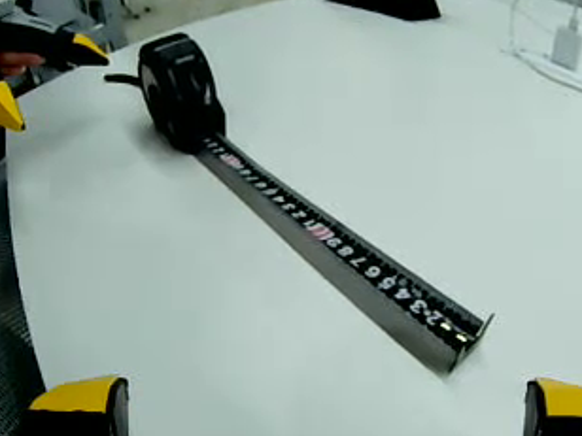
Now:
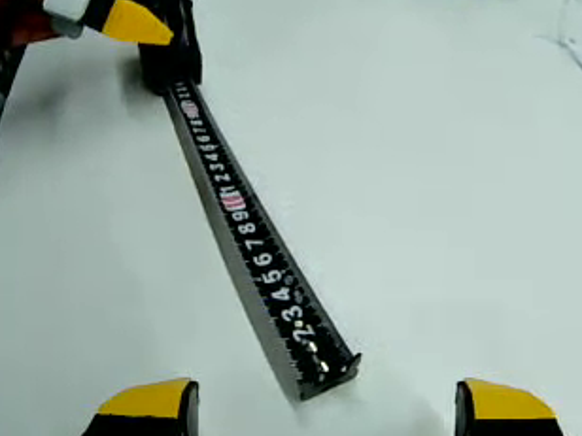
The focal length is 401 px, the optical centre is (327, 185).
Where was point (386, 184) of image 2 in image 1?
[427, 192]
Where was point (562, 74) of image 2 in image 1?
[523, 79]
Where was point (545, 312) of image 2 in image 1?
[581, 259]
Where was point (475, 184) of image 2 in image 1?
[493, 179]
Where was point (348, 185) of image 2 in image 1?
[398, 199]
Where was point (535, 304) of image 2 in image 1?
[572, 256]
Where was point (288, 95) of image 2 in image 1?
[309, 135]
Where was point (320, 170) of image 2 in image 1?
[369, 192]
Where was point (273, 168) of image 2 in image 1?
[328, 198]
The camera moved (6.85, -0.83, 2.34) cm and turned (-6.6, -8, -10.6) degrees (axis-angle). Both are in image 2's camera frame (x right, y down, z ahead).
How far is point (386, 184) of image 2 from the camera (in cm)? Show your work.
In image 1: (427, 192)
Lens distortion: small
Without the rotation = (427, 192) rotated by (6.6, 8, 10.6) degrees = (490, 170)
Disparity in x = 490 - 386 = 104 px
Pixels from centre = 490 - 327 = 163 px
Depth = (focal length * move right - pixels from centre * move ahead) / disparity = (401 * 6.85 - 163 * 2.34) / 104 = (2746.85 - 381.42) / 104 = 2365.43 / 104 = 22.7 cm
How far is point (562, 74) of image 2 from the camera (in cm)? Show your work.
In image 1: (523, 79)
Lens distortion: too large to triangulate
Depth by eye: about 32.9 cm
